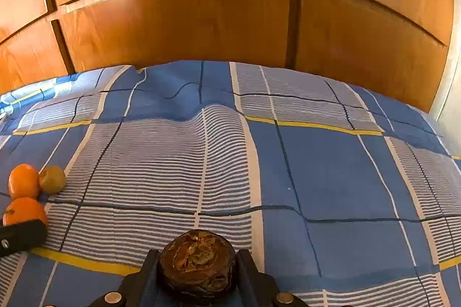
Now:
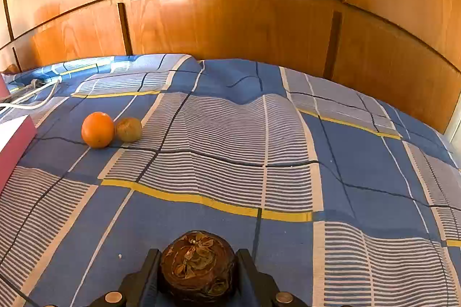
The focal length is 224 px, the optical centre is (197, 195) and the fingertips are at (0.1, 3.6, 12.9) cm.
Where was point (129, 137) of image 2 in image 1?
[51, 190]
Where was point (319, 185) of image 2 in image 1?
[262, 239]
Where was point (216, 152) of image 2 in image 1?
[141, 200]
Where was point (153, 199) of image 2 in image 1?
[76, 270]
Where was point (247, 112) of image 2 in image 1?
[185, 132]
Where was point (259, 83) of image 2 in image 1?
[198, 94]
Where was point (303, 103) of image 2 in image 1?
[256, 107]
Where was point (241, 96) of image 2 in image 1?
[182, 109]
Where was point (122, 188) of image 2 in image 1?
[48, 260]
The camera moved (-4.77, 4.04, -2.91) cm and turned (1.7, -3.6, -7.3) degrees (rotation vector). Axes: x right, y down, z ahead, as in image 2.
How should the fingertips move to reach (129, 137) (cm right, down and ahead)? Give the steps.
Same point in image 1: (51, 190)
Lens distortion: too large to triangulate
Estimated depth ≈ 19.9 cm
Right of the camera ≈ -6.4 cm
Down from the camera ≈ -5.5 cm
Offset = (right, down, depth) - fingertips = (-6.4, -5.5, 19.9) - (0.1, 3.6, 12.9) = (-6.5, -9.1, 7.0) cm
Between the fingers? no
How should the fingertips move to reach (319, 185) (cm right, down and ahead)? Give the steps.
Same point in image 1: (262, 239)
Lens distortion: noticeable, but triangulation still works here
Without the rotation = (262, 239) rotated by (-1.7, 3.6, 7.3) degrees = (271, 256)
Shift in y = 256 - 185 = 71 px
Pixels from centre = 256 - 195 = 61 px
Depth = (focal length * move down - pixels from centre * move ahead) / shift = (224 * 4.04 - 61 * (-2.91)) / 71 = (904.96 - (-177.51)) / 71 = 1082.47 / 71 = 15.2 cm
Right of the camera ≈ 9.2 cm
Down from the camera ≈ -0.8 cm
Offset = (right, down, depth) - fingertips = (9.2, -0.8, 15.2) - (0.1, 3.6, 12.9) = (9.1, -4.4, 2.3) cm
Between the fingers? no
